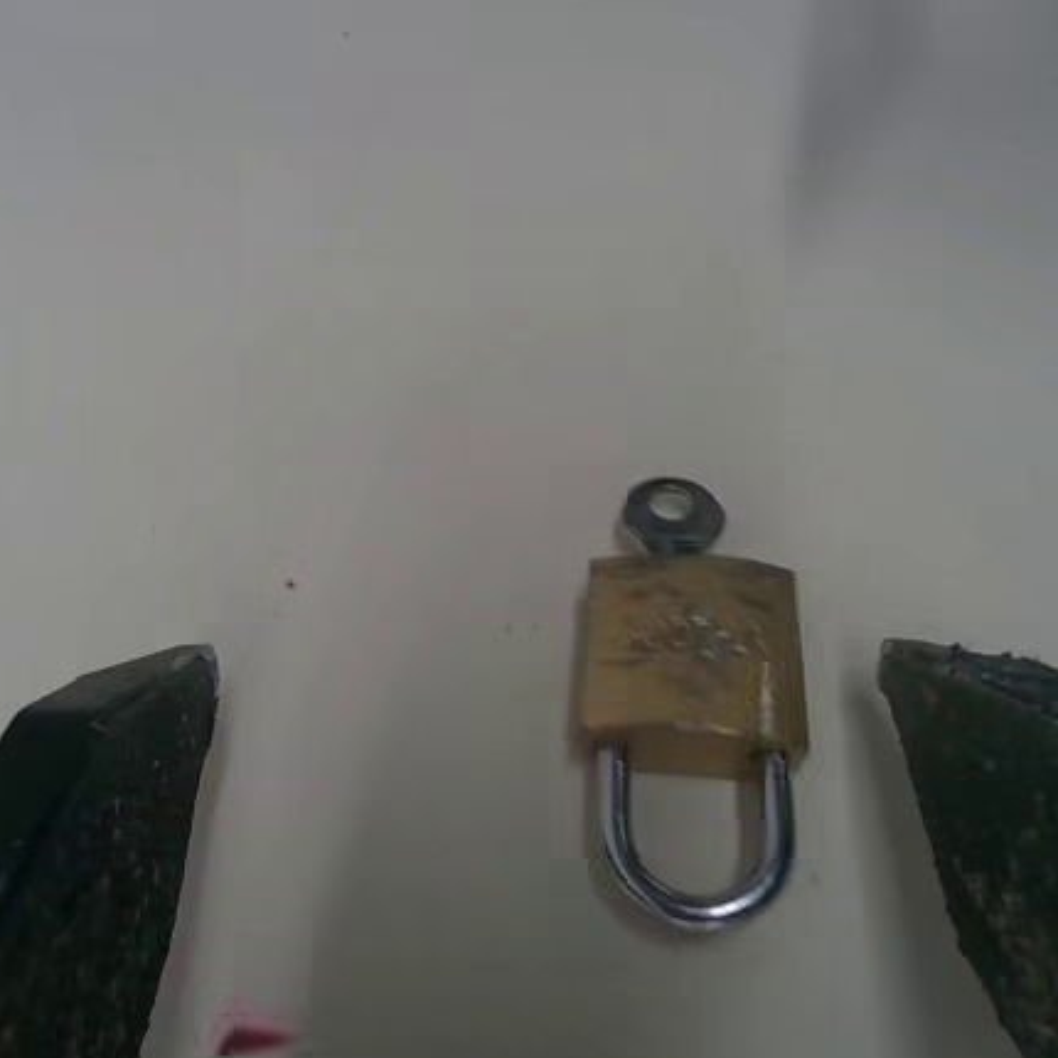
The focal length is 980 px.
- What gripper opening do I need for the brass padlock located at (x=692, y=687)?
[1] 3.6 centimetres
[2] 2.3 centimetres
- 2
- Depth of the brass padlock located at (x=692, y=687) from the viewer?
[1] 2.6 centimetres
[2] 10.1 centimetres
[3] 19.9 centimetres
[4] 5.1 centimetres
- 2
